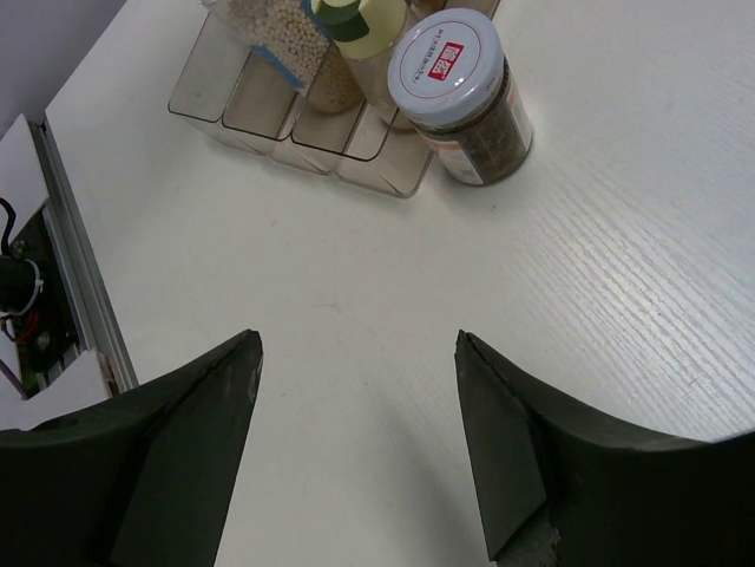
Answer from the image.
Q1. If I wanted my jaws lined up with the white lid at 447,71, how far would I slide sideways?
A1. 4.1 centimetres to the right

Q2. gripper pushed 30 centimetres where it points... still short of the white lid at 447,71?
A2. No

